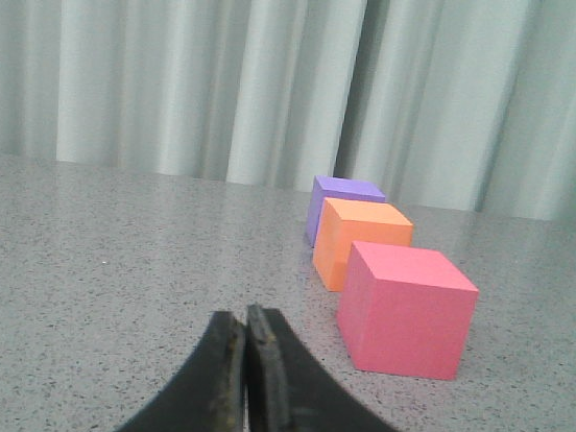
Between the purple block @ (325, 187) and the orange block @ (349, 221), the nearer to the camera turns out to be the orange block.
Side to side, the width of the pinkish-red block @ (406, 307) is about 8.1 cm.
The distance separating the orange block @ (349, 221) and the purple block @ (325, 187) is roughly 10.4 cm.
